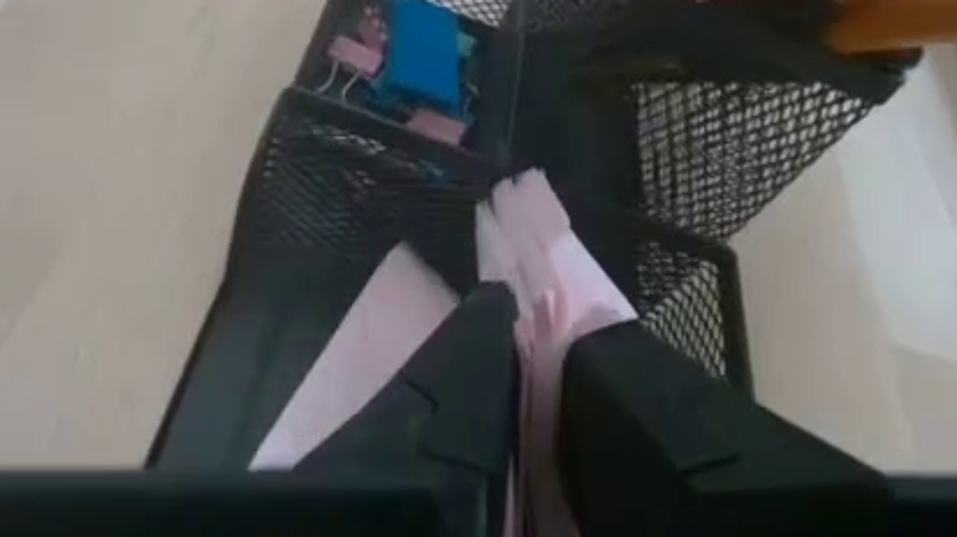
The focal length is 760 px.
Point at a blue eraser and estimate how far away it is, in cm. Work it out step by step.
Pixel: (420, 75)
Opposite edges: (387, 46), (456, 54)
Size in the image = √((456 − 387)² + (54 − 46)²) = 69 px
Actual size ≈ 2.0 cm
Distance = focal length × actual size ÷ size in the image = 760 × 2.0 ÷ 69 = 22.0 cm
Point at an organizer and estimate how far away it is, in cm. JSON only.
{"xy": [358, 188], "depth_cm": 16.6}
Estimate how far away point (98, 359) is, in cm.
15.1
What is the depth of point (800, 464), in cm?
5.8
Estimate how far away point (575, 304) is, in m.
0.094
